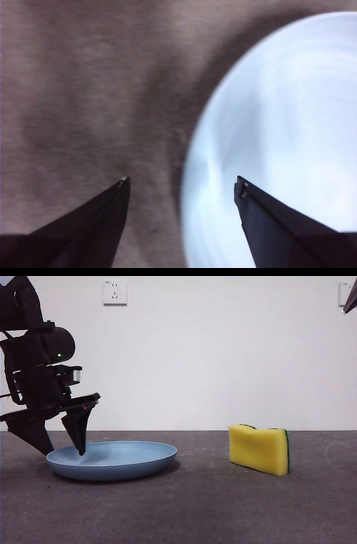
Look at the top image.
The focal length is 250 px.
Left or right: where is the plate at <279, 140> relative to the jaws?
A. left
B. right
B
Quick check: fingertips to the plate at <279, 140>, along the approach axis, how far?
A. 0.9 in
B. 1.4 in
B
